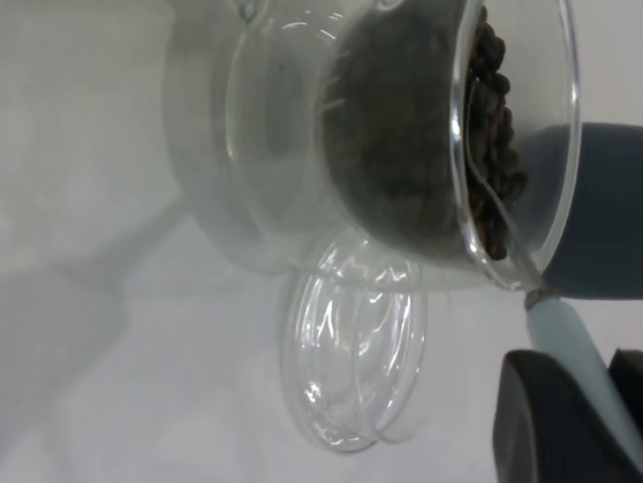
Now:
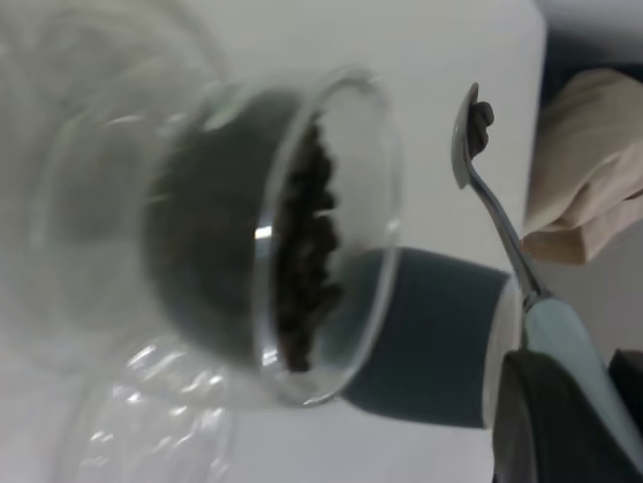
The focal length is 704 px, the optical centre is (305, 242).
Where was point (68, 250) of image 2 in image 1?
[255, 159]
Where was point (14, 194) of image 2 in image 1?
[204, 109]
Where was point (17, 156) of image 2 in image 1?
[202, 73]
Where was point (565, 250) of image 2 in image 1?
out of view
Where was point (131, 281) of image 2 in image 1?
[311, 185]
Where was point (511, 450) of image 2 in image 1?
on the gripper
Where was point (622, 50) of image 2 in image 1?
out of view
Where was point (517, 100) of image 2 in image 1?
out of view
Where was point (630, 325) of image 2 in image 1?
out of view
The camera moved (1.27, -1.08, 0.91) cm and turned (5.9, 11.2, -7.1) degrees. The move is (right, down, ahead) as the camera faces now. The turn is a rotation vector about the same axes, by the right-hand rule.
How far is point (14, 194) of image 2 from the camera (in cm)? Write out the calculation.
In image 1: (204, 109)
Lens distortion: small
Without the rotation = (204, 109) rotated by (-5.9, -11.2, 7.1) degrees = (74, 158)
Parallax in x = 74 - 14 = 60 px
Pixels from centre = 74 - 305 = -231 px
Depth = (focal length * move right - pixels from centre * move ahead) / parallax = (704 * 1.27 - (-231) * 0.91) / 60 = (894.08 - (-210.21)) / 60 = 1104.29 / 60 = 18.4 cm
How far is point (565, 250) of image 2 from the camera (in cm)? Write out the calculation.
In image 1: out of view, so can't triangulate
Estimated depth ~ 102.0 cm
